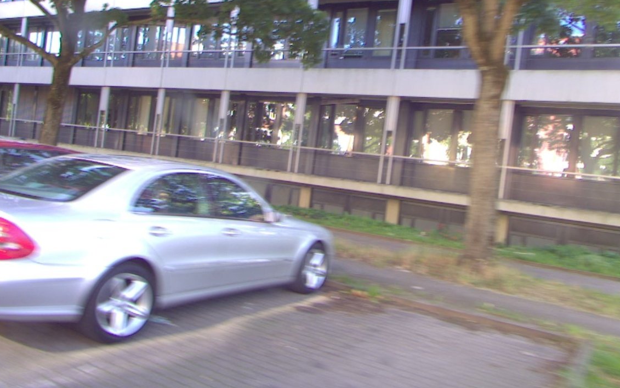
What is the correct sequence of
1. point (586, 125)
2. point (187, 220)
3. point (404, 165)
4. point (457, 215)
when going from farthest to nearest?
point (404, 165) → point (457, 215) → point (586, 125) → point (187, 220)

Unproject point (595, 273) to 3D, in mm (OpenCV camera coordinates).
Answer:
(5657, 1498, 10639)

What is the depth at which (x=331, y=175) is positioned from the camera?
817 inches

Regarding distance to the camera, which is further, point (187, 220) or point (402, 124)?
point (402, 124)

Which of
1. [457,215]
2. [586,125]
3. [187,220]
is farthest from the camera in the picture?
[457,215]

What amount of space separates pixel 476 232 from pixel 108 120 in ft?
88.4

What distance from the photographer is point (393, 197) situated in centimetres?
1893

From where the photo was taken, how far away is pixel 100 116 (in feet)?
86.7

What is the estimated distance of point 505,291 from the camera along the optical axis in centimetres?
768

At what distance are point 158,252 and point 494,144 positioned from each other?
588 centimetres

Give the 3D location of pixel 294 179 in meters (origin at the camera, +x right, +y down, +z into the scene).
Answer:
(-0.57, -0.54, 20.12)

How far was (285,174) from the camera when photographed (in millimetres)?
20358

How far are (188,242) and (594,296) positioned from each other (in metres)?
6.10

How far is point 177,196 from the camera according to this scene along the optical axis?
5.40 m

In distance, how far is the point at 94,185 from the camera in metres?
4.36

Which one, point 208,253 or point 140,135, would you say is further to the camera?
point 140,135

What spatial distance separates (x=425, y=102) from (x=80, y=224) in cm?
1624

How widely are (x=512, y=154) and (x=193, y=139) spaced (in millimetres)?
13970

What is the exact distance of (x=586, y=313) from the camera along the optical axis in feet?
22.8

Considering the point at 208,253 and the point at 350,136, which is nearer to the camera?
the point at 208,253

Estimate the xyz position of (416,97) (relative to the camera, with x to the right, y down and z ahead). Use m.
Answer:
(3.54, -3.09, 17.98)

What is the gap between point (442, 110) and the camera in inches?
757

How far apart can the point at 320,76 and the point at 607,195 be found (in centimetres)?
1014
